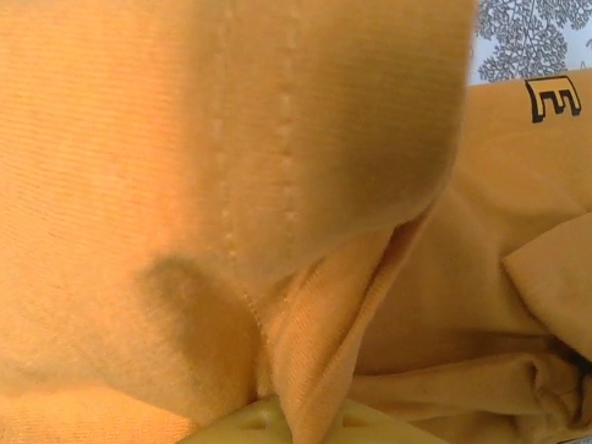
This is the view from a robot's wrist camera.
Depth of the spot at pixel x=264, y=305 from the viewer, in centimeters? I'd estimate 7.1 cm.
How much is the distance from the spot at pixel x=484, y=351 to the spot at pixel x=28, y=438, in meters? About 0.150 m apart.
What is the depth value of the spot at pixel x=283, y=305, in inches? I'd estimate 2.8 in.
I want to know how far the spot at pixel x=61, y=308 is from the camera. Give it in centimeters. 7.2 cm from the camera.
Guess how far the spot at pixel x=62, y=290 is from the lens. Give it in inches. It's roughly 2.8 in from the lens.
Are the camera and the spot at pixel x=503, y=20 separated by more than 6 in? Yes.
